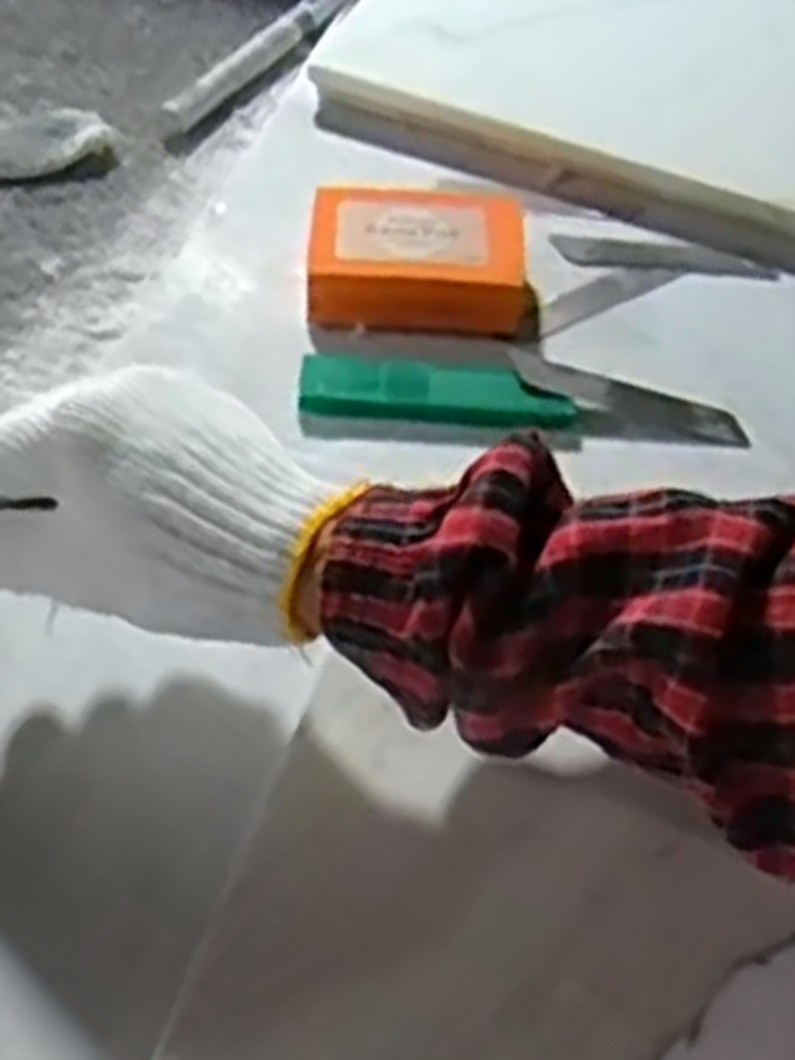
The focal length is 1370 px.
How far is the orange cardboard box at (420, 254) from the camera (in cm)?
59.9
